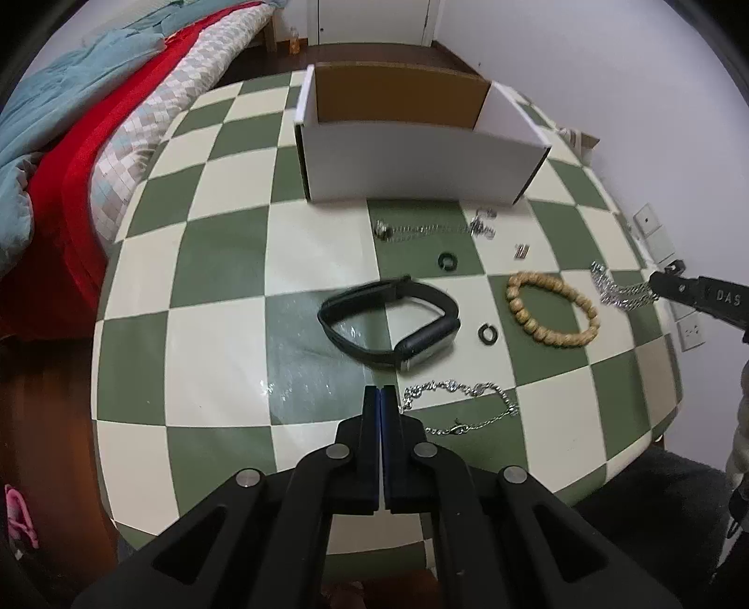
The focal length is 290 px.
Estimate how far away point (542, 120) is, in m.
0.311
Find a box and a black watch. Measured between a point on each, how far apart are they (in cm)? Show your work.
Box: at (378, 129), depth ≈ 14.8 cm
Black watch: at (420, 345), depth ≈ 14.0 cm
Gap in the image plane ≈ 13.0 cm
Depth gap = 14.8 - 14.0 = 0.8 cm
Distance = sqrt(gap in the image plane^2 + depth gap^2) = sqrt(13.0^2 + 0.8^2) = 13.0 cm
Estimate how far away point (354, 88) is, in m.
0.207
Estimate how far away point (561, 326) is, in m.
0.185
